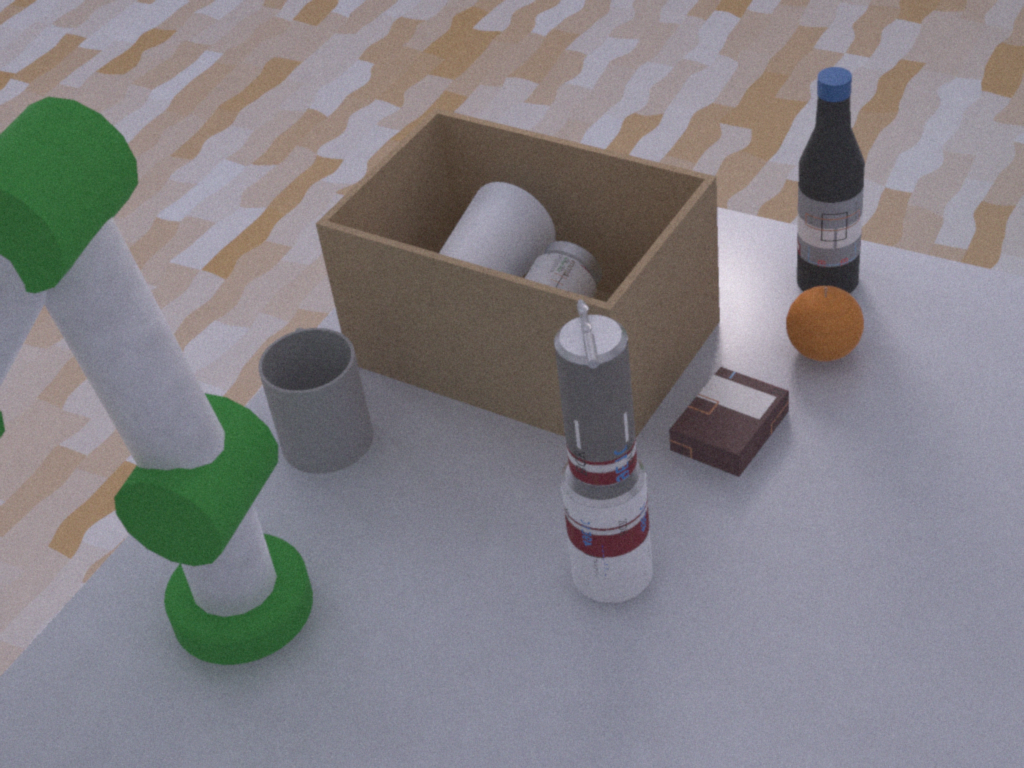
(1) What's the camera's distance to the bottle located at (x=830, y=191) in m?
Solution: about 1.45 meters
(2) Need to know the nearer one: the surface at (x=267, y=295) or the cup located at (x=502, y=230).
Solution: the cup located at (x=502, y=230)
(3) Estimate depth: the box located at (x=729, y=421). (in m)
Solution: about 1.39 meters
(4) Tell me the distance between the camera and the can located at (x=597, y=402). (in m)
Solution: about 1.15 meters
(5) What's the z-distance of the surface at (x=933, y=286) from the camera in m?
Solution: about 1.53 meters
